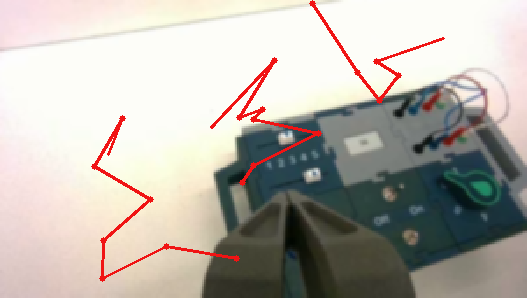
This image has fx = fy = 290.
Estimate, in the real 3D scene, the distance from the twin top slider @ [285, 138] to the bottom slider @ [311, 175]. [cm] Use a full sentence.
The actual distance between the twin top slider @ [285, 138] and the bottom slider @ [311, 175] is close to 5.6 cm.
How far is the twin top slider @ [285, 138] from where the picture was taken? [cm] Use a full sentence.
The camera sees the twin top slider @ [285, 138] at a depth of 35.8 cm.
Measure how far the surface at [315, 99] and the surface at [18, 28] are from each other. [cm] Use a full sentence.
Between the surface at [315, 99] and the surface at [18, 28], the distance is 52.9 cm.
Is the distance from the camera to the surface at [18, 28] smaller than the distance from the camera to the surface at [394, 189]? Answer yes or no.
No
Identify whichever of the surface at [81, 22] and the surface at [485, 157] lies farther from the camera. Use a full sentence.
Of the surface at [81, 22] and the surface at [485, 157], the more distant from the viewpoint is the surface at [81, 22].
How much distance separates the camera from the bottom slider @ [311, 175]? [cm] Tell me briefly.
The bottom slider @ [311, 175] sits 34.3 cm from the camera.
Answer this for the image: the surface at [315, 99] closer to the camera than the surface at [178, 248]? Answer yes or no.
No
